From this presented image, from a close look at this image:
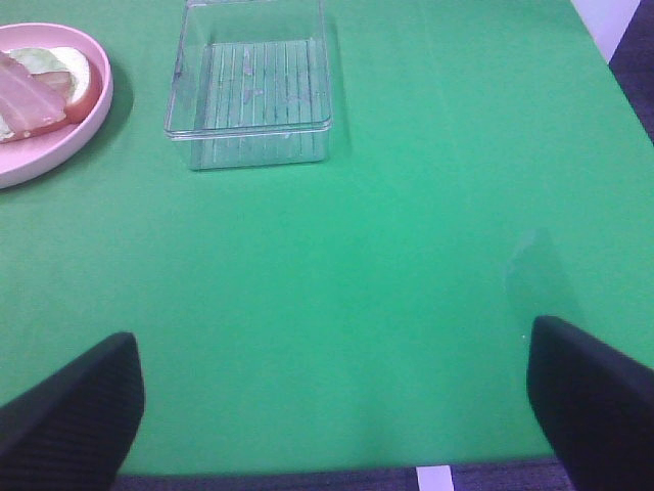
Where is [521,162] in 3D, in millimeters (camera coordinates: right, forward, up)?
(164, 434, 55)

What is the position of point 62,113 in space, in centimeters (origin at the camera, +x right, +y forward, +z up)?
(-23.0, 44.9, 10.0)

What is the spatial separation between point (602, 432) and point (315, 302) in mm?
278

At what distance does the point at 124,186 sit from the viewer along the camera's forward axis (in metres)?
0.424

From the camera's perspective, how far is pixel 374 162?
0.436 metres

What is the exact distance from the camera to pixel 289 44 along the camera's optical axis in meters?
0.525

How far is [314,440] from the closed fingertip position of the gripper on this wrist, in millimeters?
216

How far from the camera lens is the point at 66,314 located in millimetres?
362

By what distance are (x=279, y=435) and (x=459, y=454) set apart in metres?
0.109

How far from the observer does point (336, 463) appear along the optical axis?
1.002 feet

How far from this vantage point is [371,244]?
390 mm

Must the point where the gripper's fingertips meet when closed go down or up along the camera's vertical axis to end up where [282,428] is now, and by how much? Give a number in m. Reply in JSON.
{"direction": "down", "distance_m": 0.092}

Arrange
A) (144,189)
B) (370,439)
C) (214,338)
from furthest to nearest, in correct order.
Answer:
(144,189) → (214,338) → (370,439)

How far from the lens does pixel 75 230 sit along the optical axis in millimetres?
401

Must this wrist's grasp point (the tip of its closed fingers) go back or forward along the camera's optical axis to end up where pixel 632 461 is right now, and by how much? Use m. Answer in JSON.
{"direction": "back", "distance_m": 0.036}

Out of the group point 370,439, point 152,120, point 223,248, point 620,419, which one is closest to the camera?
point 620,419

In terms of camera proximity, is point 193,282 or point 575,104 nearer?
point 193,282

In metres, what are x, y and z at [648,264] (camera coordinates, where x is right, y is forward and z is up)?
(0.234, 0.376, -0.027)

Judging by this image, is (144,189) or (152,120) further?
(152,120)

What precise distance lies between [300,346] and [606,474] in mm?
265

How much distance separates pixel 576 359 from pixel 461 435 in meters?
0.238

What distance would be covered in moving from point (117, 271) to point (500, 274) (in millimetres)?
282

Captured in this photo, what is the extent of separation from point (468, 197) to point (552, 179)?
0.073 m

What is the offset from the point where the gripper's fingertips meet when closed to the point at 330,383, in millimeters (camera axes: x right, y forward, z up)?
(2, 212, -69)

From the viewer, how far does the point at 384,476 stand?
1.012 ft

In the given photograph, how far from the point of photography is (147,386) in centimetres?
33.3
